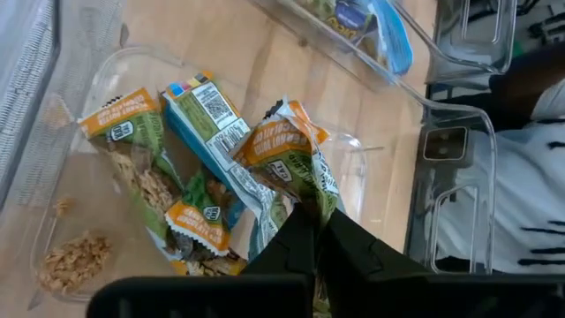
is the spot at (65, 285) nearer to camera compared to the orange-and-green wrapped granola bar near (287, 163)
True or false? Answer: False.
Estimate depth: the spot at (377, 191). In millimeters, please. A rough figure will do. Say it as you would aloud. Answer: Two hundred ninety-nine millimetres.
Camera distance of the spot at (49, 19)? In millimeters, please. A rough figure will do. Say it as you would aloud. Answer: One hundred forty-three millimetres.
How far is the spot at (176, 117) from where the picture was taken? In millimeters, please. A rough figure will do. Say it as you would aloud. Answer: One hundred forty-five millimetres.
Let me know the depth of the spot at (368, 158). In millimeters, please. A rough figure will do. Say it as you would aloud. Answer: Two hundred ninety-two millimetres.
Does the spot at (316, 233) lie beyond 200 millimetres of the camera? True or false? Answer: False.
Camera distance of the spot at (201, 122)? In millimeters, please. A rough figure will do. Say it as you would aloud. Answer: One hundred forty-six millimetres.
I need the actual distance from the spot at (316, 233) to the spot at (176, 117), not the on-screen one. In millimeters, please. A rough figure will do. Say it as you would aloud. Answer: Ninety-eight millimetres.
